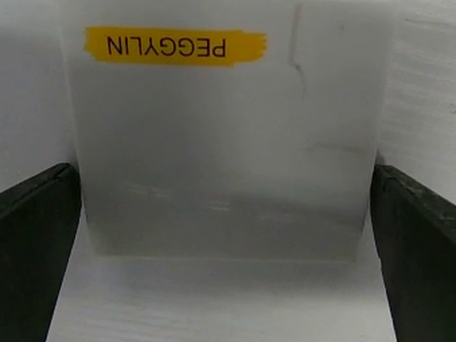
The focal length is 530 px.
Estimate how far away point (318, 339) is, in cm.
17.7
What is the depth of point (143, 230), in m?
0.143
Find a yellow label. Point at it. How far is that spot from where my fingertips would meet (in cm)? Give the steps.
Where the fingertips would meet: at (222, 176), depth: about 14.9 cm
Yellow label: at (133, 45), depth: about 11.8 cm
Ahead = object depth - fingertip depth = 11.8 - 14.9 = -3.1 cm
Right of the fingertips: about -1.9 cm
Down from the fingertips: about -3.3 cm
Straight-line distance = sqrt(ahead^2 + right^2 + down^2) = sqrt((-3.1)^2 + (-1.9)^2 + (-3.3)^2) = 4.9 cm
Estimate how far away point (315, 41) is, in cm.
11.8
